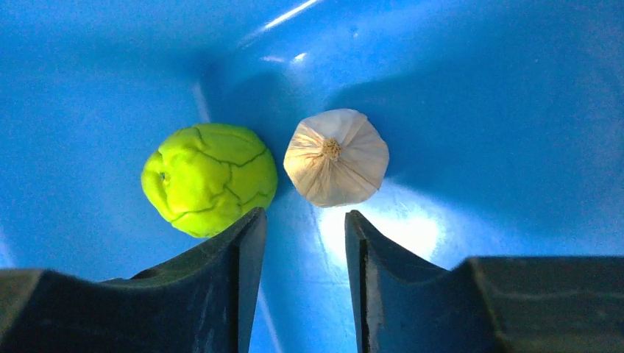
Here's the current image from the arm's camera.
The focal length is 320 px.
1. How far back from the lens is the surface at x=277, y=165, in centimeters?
about 20.1 centimeters
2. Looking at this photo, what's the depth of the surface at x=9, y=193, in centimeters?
about 14.6 centimeters
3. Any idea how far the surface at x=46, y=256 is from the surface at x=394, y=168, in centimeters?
about 17.6 centimeters
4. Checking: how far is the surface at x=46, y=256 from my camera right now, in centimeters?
about 15.3 centimeters
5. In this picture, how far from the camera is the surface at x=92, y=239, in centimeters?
about 16.7 centimeters
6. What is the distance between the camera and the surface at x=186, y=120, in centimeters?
about 21.0 centimeters
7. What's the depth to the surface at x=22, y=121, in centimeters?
about 15.1 centimeters
